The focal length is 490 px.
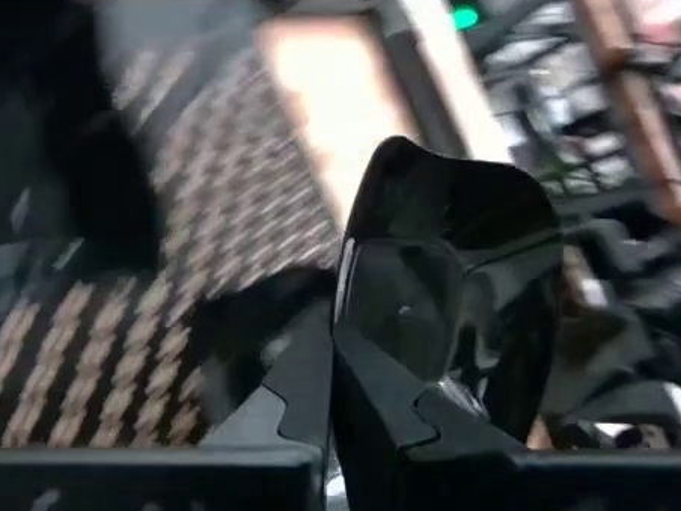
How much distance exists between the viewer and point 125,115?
0.167m

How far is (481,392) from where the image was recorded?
15.3cm

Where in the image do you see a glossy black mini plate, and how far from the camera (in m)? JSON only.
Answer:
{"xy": [452, 276], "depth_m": 0.154}

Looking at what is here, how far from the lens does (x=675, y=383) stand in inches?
13.06

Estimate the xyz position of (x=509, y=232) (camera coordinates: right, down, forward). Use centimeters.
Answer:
(5.2, -0.7, 15.7)

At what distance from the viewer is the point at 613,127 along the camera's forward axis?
1.290 m

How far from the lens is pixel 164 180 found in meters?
0.171

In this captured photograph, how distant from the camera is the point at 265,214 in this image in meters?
0.199

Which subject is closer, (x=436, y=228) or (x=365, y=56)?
(x=436, y=228)

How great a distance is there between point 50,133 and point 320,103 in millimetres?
335

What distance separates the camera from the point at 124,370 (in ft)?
0.471

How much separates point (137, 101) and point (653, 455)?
180mm

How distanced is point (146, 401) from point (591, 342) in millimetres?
289

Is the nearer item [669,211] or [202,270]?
[202,270]

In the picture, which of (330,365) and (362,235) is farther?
(362,235)

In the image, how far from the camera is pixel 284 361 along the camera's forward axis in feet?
0.269

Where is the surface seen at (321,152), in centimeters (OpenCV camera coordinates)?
(-1.8, -9.1, 43.8)

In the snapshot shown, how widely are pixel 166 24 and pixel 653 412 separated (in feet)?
1.158
